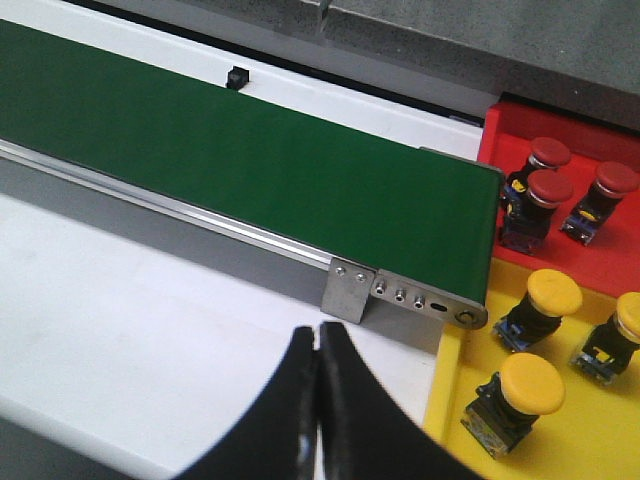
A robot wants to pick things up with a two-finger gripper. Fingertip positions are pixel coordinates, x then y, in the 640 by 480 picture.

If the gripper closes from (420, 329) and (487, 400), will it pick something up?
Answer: No

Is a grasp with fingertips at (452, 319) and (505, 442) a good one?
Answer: No

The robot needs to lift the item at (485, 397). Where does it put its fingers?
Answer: [[476, 365], [557, 439]]

